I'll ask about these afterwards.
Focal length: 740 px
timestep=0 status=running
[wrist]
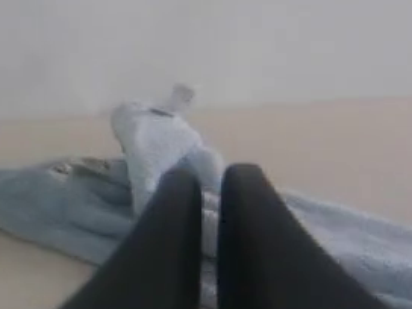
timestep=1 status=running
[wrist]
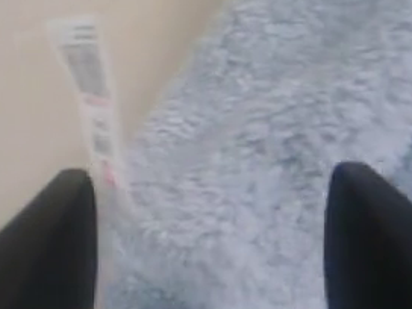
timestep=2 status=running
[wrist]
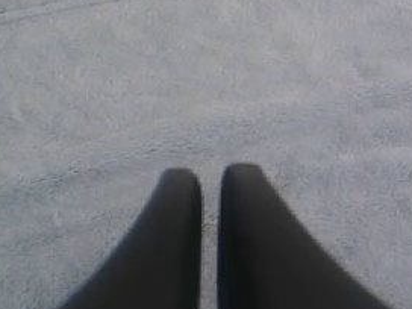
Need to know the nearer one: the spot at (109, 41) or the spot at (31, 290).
The spot at (31, 290).
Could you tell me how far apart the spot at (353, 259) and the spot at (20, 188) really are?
18.5 centimeters.
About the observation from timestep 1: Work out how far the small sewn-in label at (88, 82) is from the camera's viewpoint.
22.0 centimeters.
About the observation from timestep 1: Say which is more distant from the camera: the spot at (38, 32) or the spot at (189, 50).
The spot at (38, 32).
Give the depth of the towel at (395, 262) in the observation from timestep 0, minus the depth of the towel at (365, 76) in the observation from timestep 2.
9.0 centimeters.
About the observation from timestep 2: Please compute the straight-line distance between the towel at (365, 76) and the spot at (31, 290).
25.7 centimeters.
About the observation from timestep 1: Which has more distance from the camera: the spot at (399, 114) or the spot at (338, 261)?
The spot at (399, 114).
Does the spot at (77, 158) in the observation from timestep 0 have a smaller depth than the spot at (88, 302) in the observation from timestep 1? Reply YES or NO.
NO.
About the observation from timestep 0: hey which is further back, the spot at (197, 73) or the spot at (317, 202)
The spot at (197, 73).
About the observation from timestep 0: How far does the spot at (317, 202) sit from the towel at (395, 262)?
11.5 centimeters.
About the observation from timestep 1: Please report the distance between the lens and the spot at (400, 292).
8.9 centimeters.
